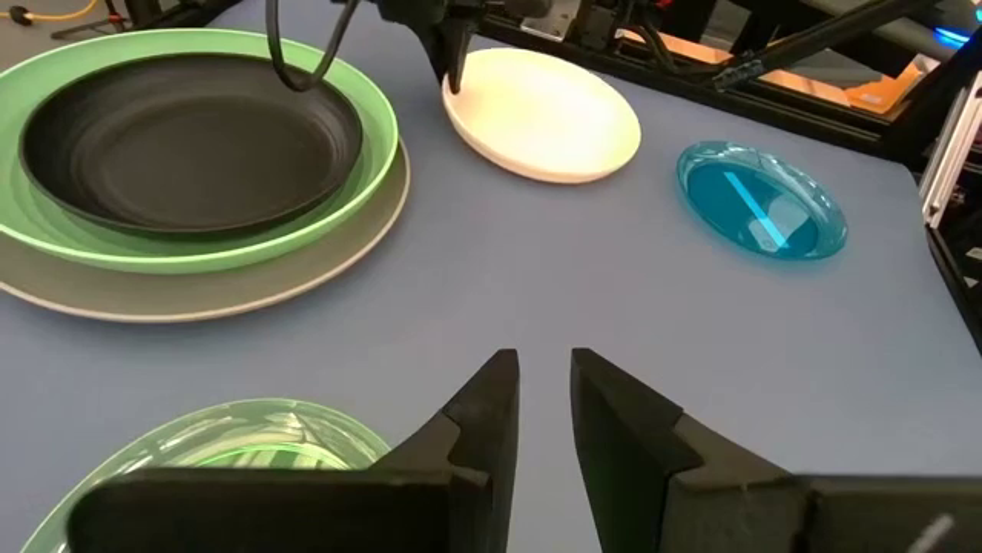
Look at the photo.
If you counted objects on each side of the photo's vertical midline, which side's count, left or right, would include the grey plate at pixel <72, 289>?
Answer:
Left.
Suppose the grey plate at pixel <72, 289> gets bumped rightward in the photo. Does that move it toward the centre?
Answer:
Yes.
